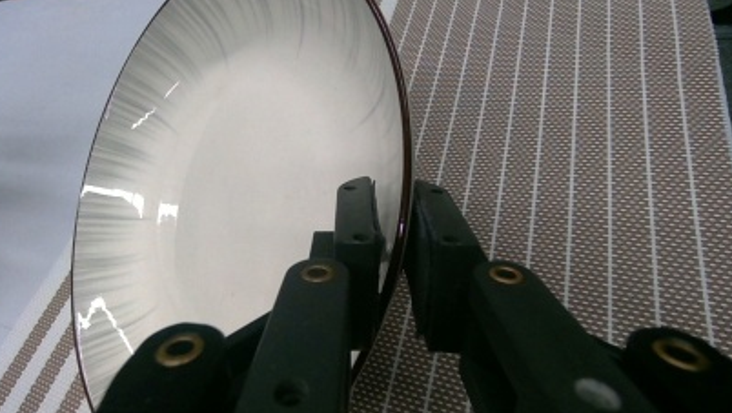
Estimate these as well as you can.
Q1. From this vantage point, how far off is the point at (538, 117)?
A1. 0.173 m

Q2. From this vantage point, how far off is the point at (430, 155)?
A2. 0.178 m

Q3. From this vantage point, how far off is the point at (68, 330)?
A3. 0.187 m

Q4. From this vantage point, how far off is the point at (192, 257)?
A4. 0.181 m

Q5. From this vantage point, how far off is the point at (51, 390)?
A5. 0.172 m

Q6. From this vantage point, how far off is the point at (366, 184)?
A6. 0.103 m

